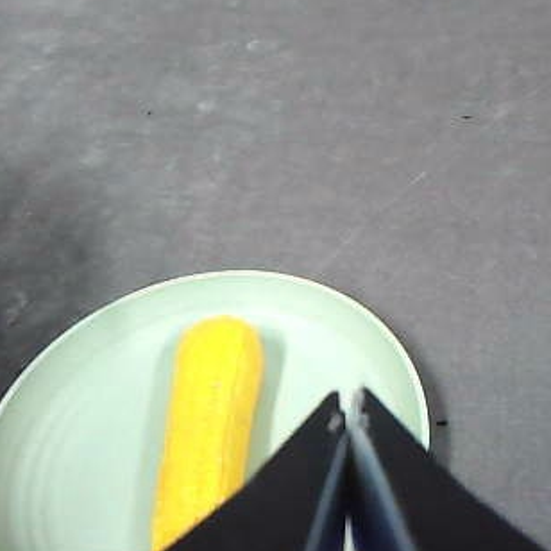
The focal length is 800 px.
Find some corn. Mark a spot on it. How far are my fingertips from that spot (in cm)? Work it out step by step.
Where the fingertips would meet: at (350, 410), depth ≈ 13.4 cm
Corn: at (208, 428), depth ≈ 34.0 cm
Forward = object depth − fingertip depth = 34.0 − 13.4 = 20.6 cm
Right of the fingertips ≈ -6.0 cm
Down from the fingertips ≈ 4.7 cm
Straight-line distance = √(forward² + right² + down²) = √(20.6² + (-6.0)² + 4.7²) = 22.0 cm
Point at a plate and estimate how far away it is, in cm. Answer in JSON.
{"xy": [70, 439], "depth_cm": 38.3}
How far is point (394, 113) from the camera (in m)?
0.56
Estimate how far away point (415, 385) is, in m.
0.37
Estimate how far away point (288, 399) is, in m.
0.39
